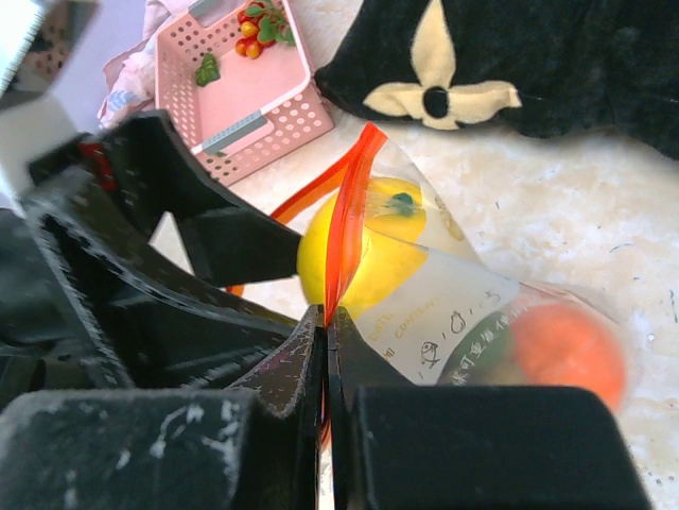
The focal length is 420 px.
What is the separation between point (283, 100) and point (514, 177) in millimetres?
244

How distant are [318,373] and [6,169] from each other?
0.368 feet

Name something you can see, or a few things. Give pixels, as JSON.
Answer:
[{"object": "zipper", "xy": [346, 224]}]

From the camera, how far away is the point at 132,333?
0.454 ft

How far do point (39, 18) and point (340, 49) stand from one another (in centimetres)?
34.1

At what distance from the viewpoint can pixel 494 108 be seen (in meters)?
0.367

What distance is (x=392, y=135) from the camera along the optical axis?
18.26 inches

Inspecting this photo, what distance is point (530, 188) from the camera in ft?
1.228

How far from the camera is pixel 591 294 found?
32.2cm

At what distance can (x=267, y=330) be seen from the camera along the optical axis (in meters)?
0.147

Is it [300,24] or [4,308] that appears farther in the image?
[300,24]

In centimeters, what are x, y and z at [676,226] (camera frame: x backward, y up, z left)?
(-31.5, 2.4, -25.8)

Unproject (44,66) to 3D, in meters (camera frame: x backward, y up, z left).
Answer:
(-0.140, 0.065, 0.100)

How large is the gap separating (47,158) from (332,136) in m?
0.391

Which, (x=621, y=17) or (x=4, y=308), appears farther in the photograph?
(x=621, y=17)

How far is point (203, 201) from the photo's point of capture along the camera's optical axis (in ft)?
0.700

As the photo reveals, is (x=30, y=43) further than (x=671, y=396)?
No

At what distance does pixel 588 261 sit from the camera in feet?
1.089
